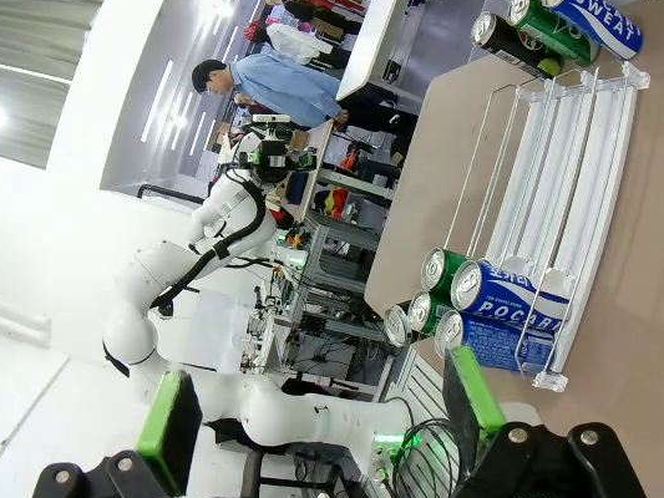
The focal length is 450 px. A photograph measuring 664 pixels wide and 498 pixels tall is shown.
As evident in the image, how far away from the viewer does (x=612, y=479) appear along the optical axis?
0.08m

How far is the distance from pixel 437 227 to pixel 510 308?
56.0 centimetres

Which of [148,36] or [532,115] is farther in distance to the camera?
[148,36]

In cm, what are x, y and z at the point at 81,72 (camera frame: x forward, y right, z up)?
(367.6, -241.0, 168.0)

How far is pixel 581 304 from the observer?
0.53m

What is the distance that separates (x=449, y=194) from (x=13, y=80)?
4570mm

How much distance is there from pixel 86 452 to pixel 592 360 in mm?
3554

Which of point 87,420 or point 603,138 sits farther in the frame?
point 87,420

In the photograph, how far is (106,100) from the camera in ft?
12.38

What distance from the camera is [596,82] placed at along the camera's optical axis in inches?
22.61

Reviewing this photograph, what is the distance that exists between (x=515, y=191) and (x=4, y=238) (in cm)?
465.2

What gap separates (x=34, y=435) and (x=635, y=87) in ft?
12.95

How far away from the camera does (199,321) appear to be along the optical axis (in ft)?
12.60

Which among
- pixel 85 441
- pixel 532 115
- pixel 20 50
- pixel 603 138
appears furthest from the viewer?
pixel 20 50

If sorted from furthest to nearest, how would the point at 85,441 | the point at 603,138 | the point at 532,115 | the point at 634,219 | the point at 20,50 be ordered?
the point at 20,50
the point at 85,441
the point at 532,115
the point at 603,138
the point at 634,219

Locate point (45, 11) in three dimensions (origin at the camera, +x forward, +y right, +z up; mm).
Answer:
(3482, -2906, 2377)

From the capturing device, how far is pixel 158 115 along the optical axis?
4.51 m

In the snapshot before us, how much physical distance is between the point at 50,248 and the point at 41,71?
176.0cm

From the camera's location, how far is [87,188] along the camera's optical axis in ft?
12.64

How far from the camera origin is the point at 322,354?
150.69 inches

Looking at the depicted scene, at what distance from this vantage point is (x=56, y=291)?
3.89 meters

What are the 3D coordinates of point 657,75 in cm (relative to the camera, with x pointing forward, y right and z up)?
(48.7, 45.4, 24.4)
